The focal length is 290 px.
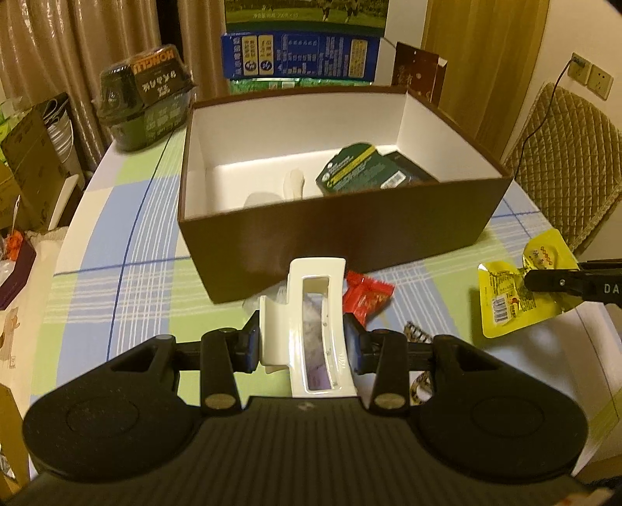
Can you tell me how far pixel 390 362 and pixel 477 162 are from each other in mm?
333

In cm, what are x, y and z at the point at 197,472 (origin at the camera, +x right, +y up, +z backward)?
(-2.0, -4.0, -3.8)

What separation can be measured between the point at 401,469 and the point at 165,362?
69mm

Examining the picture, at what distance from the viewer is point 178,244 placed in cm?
33.7

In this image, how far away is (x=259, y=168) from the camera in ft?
1.419

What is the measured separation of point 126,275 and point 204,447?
1.067 feet

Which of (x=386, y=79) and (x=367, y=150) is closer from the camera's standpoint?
(x=367, y=150)

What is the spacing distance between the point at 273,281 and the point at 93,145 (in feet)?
5.075

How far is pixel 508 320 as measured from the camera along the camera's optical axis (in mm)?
214

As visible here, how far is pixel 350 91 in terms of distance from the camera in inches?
15.38

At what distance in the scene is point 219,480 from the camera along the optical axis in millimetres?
38

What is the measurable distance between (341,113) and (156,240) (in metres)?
0.327

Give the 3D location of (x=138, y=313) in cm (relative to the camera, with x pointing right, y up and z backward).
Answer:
(-18.3, -6.8, -27.4)

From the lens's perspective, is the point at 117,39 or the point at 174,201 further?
the point at 117,39

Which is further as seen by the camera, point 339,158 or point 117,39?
point 117,39

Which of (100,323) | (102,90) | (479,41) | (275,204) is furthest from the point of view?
(479,41)

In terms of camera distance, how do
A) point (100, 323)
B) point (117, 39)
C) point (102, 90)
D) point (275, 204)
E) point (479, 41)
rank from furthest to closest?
1. point (117, 39)
2. point (479, 41)
3. point (102, 90)
4. point (100, 323)
5. point (275, 204)

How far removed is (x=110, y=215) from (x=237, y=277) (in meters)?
0.265

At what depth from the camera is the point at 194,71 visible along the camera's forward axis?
113.4 cm

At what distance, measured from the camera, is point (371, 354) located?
9.7 centimetres

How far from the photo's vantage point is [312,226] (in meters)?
0.235

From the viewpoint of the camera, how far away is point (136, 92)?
382 millimetres

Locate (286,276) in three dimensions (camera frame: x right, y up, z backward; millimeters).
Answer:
(-20, -25, -280)
